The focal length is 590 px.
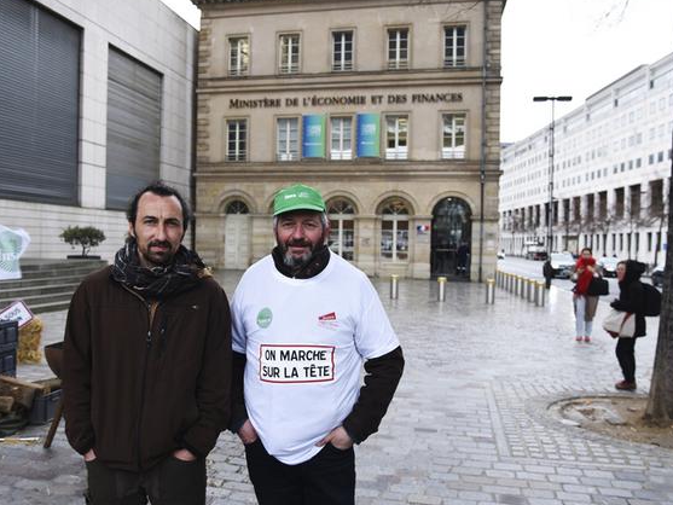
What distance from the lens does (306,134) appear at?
30631 mm

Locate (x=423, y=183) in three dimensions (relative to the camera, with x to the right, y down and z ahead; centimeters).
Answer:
(432, -346, 2956)

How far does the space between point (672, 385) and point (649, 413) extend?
1.24 ft

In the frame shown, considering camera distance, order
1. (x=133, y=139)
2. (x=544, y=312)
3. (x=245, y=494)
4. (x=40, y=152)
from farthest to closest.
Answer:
(x=133, y=139), (x=40, y=152), (x=544, y=312), (x=245, y=494)

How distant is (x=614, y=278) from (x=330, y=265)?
38899 mm

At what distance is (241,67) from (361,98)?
7025 millimetres

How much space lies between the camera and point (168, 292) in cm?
258

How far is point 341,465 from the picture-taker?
104 inches

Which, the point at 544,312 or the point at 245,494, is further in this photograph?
the point at 544,312

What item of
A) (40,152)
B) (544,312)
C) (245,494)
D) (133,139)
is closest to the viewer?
(245,494)

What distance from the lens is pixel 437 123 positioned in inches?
1164

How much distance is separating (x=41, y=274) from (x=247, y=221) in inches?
634

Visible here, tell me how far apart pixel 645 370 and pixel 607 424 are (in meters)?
3.48

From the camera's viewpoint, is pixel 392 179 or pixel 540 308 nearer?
pixel 540 308

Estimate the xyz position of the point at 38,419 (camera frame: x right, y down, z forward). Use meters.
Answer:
(-2.95, 1.65, 5.61)

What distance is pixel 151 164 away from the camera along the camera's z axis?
28.7 m

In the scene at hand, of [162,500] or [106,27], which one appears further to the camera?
[106,27]

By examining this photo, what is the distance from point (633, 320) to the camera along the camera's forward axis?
7.80 m

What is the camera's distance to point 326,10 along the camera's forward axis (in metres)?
30.7

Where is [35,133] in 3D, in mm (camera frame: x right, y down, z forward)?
(-10665, -4221, 20358)

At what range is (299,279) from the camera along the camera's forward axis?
2.67 meters

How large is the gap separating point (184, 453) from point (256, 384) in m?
0.44

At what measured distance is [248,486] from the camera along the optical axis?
4.52 metres
